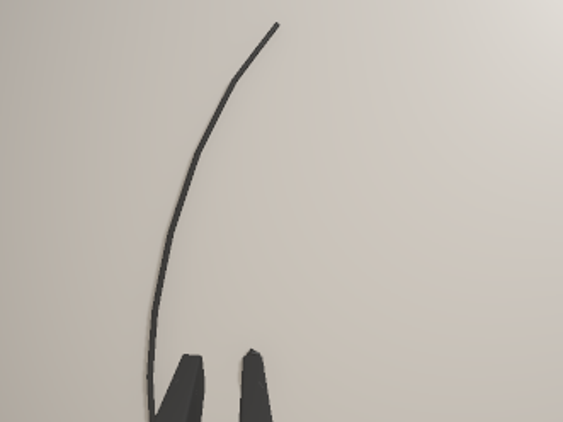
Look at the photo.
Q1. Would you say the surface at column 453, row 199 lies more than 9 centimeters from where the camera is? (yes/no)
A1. yes

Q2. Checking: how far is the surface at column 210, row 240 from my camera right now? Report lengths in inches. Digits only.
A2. 7.8

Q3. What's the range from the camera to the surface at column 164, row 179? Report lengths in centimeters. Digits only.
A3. 20.9

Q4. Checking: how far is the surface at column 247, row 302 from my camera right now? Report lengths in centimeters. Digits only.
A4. 19.1

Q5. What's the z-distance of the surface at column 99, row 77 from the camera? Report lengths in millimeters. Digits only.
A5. 230

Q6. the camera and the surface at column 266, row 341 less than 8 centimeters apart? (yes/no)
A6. no

